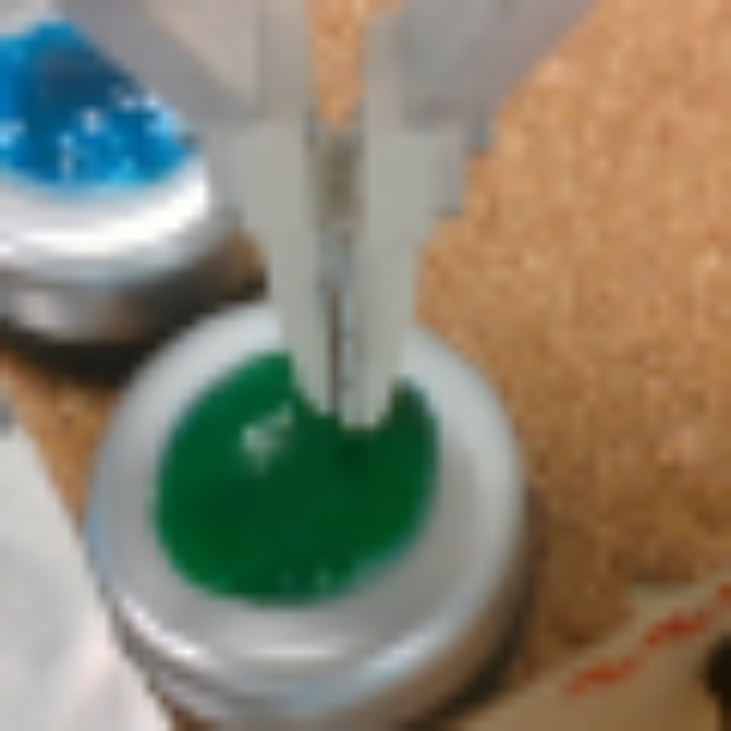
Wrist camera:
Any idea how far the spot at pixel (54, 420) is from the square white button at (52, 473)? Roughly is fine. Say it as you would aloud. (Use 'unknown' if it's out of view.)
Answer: unknown
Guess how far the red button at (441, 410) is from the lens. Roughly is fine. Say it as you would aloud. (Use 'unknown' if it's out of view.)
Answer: unknown
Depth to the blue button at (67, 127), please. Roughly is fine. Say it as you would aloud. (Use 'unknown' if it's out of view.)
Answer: twenty-two centimetres
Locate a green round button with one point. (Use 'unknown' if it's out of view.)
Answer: (310, 493)
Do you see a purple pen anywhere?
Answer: no
